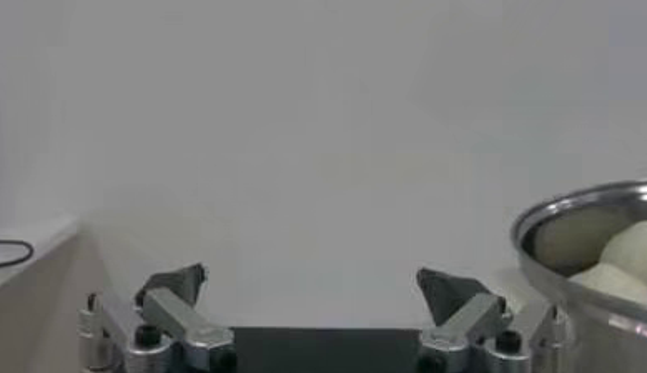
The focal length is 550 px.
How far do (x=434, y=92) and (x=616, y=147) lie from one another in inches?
9.26

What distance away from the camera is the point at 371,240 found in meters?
0.734

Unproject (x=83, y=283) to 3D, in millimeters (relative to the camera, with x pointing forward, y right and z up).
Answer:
(761, -338, -136)

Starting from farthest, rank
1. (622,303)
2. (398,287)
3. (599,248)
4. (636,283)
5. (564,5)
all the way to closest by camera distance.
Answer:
(398,287)
(564,5)
(599,248)
(636,283)
(622,303)

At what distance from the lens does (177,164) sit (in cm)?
72.0

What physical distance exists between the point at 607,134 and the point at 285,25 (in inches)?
16.75

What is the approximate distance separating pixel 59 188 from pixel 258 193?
27.7cm

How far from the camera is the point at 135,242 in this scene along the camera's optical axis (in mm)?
745

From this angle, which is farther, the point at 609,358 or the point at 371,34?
the point at 371,34

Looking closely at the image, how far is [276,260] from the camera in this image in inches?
29.29

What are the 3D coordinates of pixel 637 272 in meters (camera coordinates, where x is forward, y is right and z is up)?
(0.447, 0.245, -0.066)

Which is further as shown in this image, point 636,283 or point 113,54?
point 113,54

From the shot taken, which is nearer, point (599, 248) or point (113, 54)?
point (599, 248)

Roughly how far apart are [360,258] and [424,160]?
0.155 m

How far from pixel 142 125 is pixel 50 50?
15.8 cm

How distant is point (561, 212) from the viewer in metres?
0.488

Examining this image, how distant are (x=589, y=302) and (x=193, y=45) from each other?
0.544 metres

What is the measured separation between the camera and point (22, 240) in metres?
0.617

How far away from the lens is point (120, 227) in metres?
0.741

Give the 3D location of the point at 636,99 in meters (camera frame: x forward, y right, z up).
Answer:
(0.686, 0.384, 0.108)

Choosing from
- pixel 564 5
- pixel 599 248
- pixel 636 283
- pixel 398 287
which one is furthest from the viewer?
pixel 398 287

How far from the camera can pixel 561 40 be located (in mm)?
675

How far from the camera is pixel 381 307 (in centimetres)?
75.3
